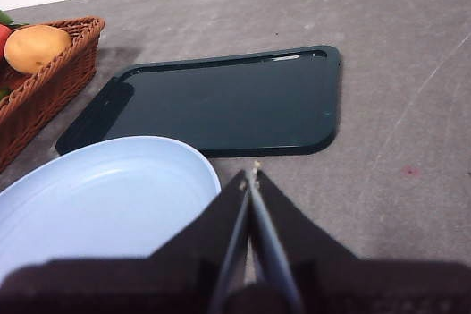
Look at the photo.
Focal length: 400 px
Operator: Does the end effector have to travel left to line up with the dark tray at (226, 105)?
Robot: Yes
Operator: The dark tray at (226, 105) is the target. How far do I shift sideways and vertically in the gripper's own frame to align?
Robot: The gripper should go 0.9 in to the left and 2.8 in down.
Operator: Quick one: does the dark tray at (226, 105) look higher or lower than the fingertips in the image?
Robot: The dark tray at (226, 105) is higher in the image.
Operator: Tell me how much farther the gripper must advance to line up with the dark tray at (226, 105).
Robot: 9.8 in along the approach axis.
